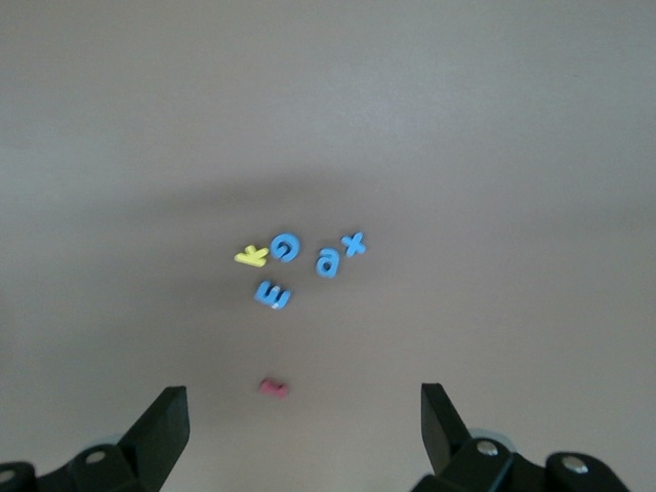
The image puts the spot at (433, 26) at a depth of 0.410 m.
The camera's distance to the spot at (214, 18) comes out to 0.404 m.
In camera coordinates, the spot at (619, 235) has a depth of 0.471 m.
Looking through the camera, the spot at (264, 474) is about 0.540 m away.
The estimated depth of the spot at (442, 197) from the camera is 0.455 m.
